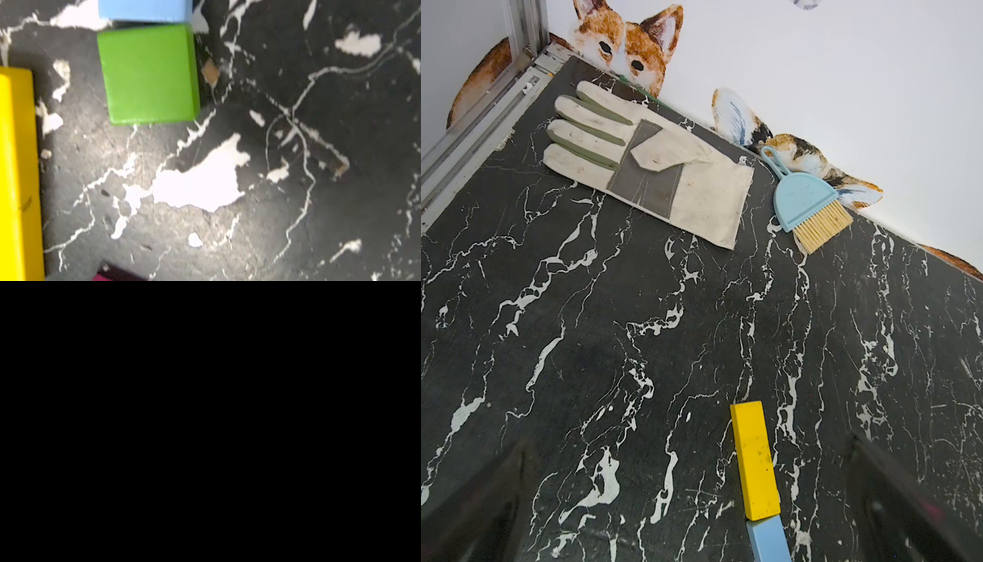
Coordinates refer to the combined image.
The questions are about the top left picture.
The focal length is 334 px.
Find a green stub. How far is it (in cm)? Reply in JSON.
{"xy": [148, 73], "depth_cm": 11.1}
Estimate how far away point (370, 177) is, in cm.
12.7
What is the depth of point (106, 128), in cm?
13.2
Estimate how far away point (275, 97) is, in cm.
12.3
